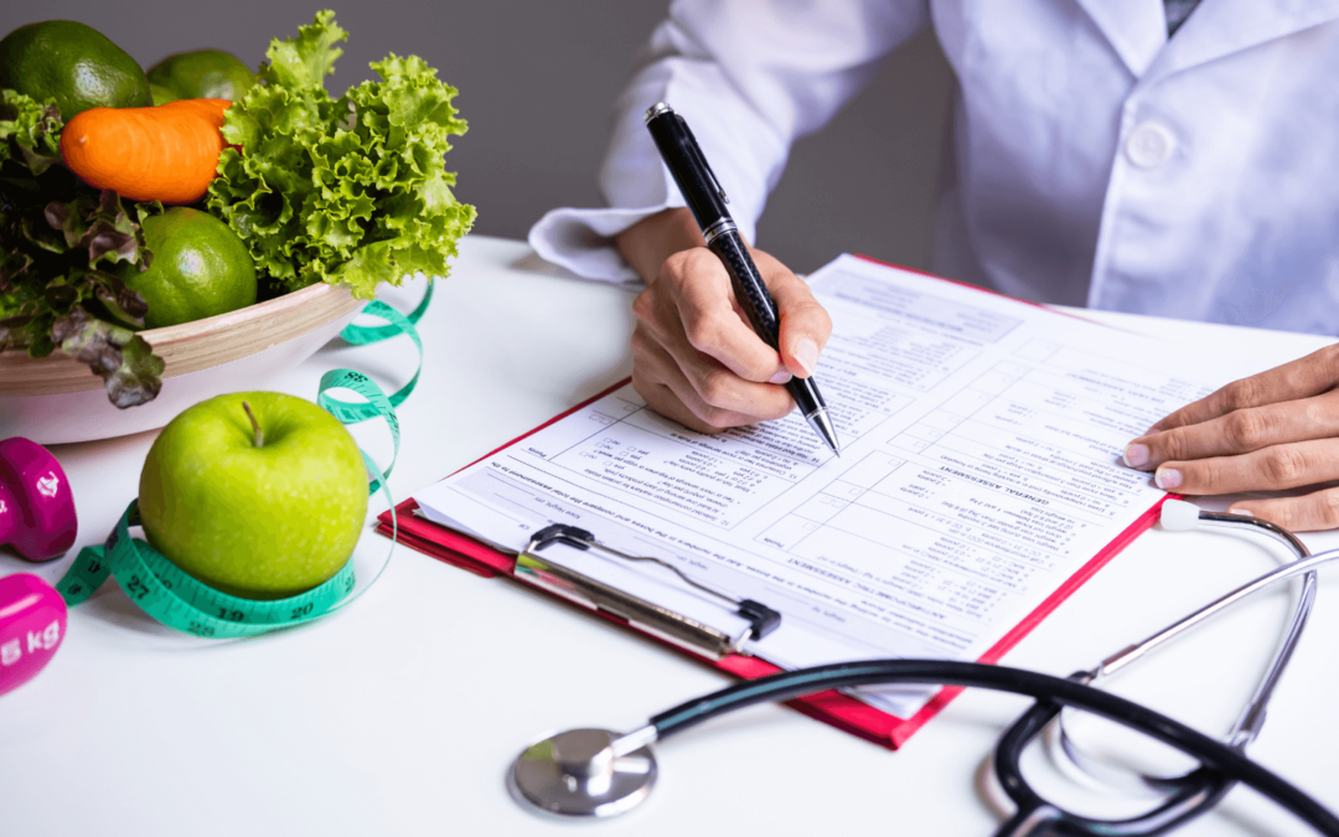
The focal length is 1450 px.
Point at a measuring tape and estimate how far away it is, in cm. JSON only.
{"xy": [233, 609], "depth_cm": 45.6}
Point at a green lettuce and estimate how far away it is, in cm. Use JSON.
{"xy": [341, 169], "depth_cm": 57.7}
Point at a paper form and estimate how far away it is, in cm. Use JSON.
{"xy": [904, 484], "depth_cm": 52.6}
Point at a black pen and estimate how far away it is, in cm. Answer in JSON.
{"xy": [730, 252], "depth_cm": 57.8}
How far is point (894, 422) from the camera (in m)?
0.568
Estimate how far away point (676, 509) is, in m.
0.511
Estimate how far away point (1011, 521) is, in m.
0.507
